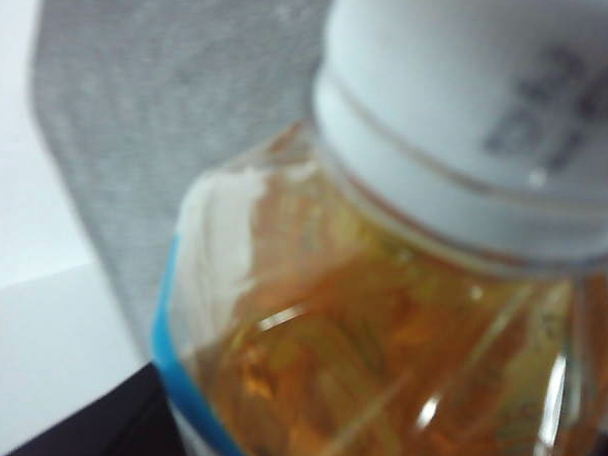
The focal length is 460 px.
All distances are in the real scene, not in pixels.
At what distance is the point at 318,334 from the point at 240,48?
27.6 cm

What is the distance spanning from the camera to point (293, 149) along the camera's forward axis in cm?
29.6

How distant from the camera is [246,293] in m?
0.138

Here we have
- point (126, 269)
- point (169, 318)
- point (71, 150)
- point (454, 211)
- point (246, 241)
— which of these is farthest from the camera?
point (71, 150)

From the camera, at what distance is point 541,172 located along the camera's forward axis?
217mm

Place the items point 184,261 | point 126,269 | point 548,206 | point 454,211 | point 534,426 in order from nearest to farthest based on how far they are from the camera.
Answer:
point 534,426 → point 184,261 → point 548,206 → point 454,211 → point 126,269

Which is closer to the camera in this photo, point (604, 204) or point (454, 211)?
point (604, 204)

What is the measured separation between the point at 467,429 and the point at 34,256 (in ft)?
2.350

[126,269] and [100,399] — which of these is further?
[126,269]

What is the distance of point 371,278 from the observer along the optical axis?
0.663ft

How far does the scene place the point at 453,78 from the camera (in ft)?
0.751

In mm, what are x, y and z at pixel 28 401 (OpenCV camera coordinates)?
(-352, 223, 603)

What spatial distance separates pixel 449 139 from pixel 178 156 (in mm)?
275

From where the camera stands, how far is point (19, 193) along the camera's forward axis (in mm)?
690

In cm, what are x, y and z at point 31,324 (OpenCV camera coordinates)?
(-36.6, 12.9, 63.4)

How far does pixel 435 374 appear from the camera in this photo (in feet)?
0.325

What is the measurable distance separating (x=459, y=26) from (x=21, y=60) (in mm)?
599

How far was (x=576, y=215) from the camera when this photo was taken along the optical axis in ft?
0.651

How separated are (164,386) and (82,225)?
652 mm

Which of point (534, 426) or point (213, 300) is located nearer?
point (534, 426)

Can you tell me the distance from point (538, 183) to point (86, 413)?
0.209 m

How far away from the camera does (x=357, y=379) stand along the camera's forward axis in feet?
0.330

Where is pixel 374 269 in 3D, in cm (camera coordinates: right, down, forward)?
(3.2, 1.9, 20.6)
